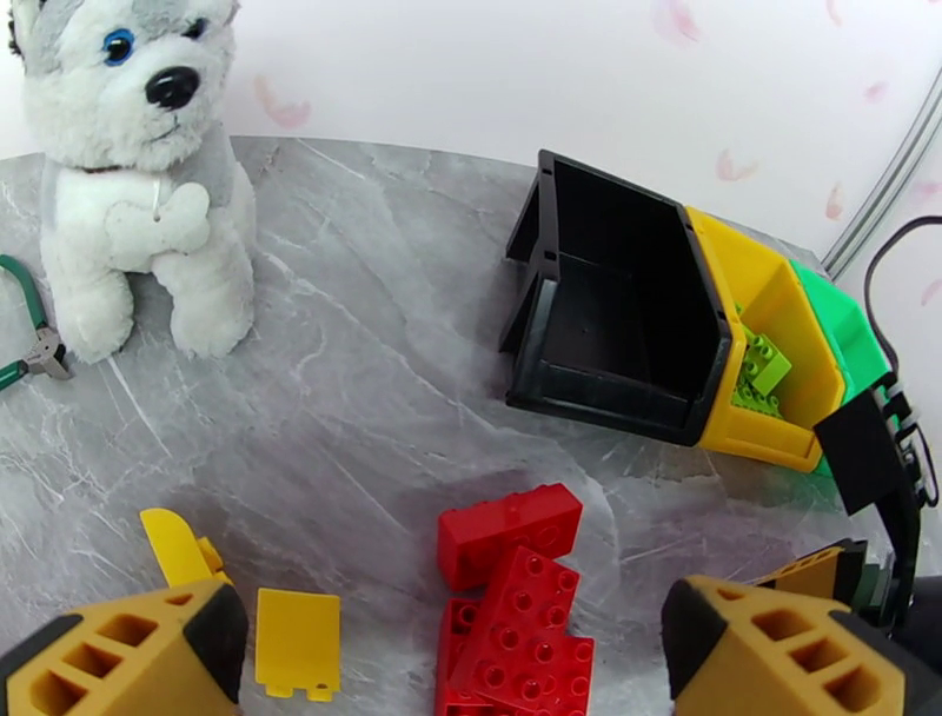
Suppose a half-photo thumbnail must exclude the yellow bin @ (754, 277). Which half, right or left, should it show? left
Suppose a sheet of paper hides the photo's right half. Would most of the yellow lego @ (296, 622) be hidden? no
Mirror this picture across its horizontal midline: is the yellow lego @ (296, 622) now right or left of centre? left
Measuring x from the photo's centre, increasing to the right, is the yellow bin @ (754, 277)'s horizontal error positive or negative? positive
